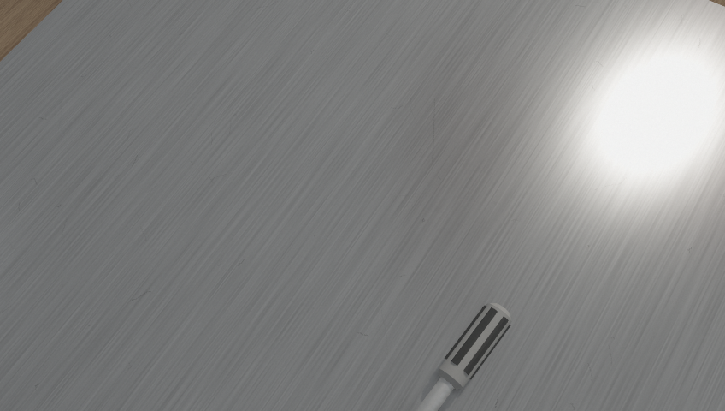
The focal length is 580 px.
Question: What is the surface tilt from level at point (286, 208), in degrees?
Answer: 0 deg

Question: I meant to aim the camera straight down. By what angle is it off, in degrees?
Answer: 23 deg

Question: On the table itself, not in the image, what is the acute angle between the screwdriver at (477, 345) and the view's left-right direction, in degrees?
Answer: 50 deg

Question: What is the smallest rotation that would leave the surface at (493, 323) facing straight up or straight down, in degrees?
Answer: 8 deg

